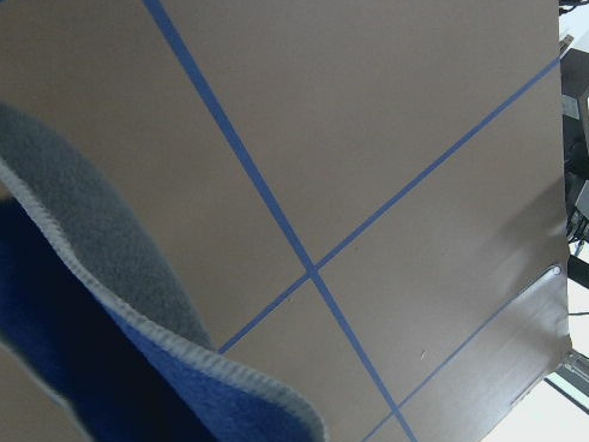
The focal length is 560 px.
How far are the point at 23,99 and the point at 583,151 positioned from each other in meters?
0.865

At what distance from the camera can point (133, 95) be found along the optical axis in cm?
39.4

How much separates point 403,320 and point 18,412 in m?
0.490

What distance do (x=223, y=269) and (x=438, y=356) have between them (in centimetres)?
49.1

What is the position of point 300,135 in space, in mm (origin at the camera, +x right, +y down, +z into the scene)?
(5, -78, 504)

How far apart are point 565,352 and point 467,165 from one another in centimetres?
76.2

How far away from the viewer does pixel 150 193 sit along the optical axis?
0.443 metres

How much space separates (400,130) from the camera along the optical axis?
22.82 inches

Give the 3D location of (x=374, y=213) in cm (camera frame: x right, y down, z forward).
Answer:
(8.9, -0.9, 62.3)

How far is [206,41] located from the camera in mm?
406

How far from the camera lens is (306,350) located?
2.214 ft

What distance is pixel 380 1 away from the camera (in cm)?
48.3

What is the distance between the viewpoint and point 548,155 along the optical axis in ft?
2.574

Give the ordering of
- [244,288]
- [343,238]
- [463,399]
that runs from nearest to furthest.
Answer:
[244,288] → [343,238] → [463,399]

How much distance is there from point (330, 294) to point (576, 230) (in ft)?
2.089

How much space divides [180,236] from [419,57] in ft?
0.940

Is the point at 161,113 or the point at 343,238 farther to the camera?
the point at 343,238

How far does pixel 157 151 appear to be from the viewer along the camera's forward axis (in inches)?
16.85

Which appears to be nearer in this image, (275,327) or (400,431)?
(275,327)

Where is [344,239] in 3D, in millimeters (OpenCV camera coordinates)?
(55, 20, 615)

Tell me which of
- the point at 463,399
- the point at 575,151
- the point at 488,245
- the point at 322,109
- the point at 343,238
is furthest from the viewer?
the point at 463,399

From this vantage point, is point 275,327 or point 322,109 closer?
point 322,109

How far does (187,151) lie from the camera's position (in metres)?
0.444
